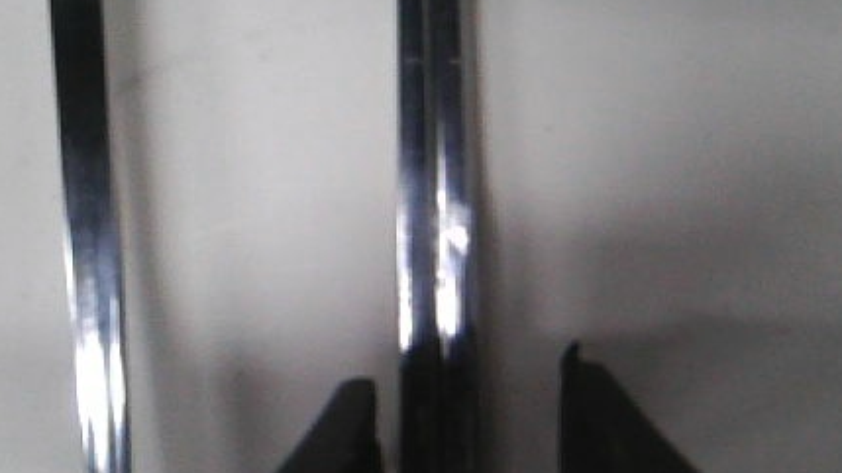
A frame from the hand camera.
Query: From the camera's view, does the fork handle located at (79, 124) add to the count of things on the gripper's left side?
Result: yes
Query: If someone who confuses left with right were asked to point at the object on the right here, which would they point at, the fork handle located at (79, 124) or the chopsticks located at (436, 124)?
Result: the fork handle
